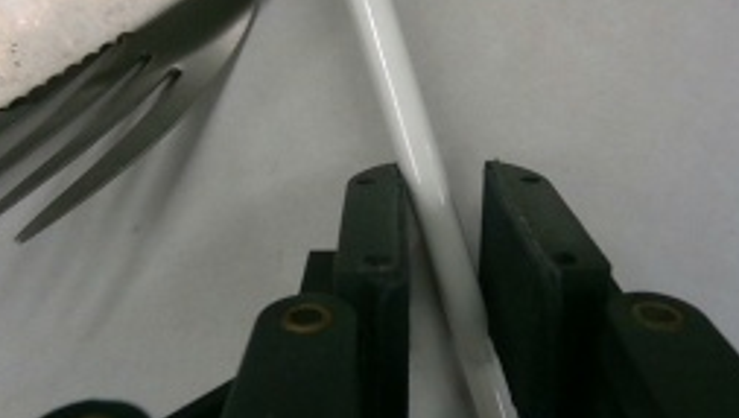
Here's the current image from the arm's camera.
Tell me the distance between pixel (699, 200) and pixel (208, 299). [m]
Roughly 0.089 metres
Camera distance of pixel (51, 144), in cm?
Roughly 11.2 centimetres
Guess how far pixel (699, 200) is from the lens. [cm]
Roughly 11.3 centimetres
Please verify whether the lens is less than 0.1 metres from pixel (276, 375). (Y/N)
Y
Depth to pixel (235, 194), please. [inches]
Roughly 4.4 inches
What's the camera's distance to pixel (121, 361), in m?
Roughly 0.110 metres
